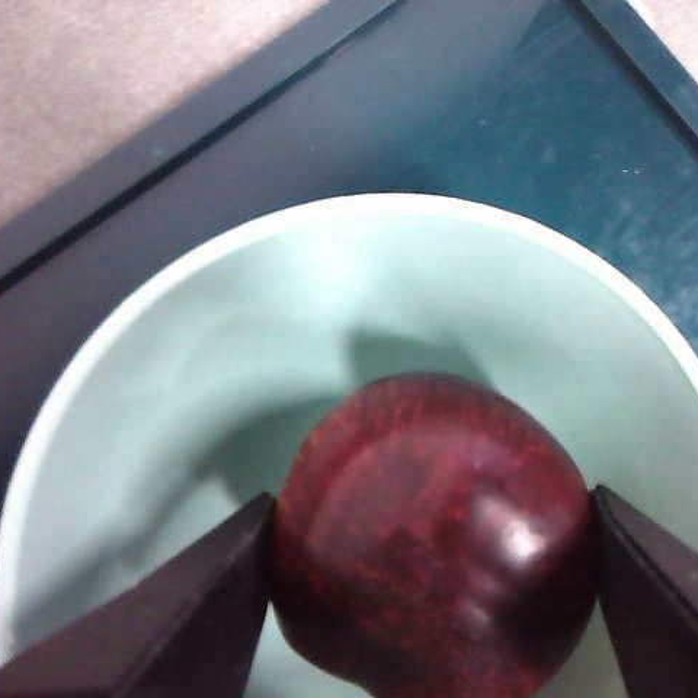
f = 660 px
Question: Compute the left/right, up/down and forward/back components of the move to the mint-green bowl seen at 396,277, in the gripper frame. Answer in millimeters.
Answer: 9 mm to the left, 37 mm up, 30 mm forward.

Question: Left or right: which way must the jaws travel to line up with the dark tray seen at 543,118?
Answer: Right.

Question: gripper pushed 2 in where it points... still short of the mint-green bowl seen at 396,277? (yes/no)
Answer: No.

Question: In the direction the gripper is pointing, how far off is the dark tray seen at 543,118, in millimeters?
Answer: ~93 mm.

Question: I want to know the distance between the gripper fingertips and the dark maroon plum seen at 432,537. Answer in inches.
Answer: ~1.1 in.

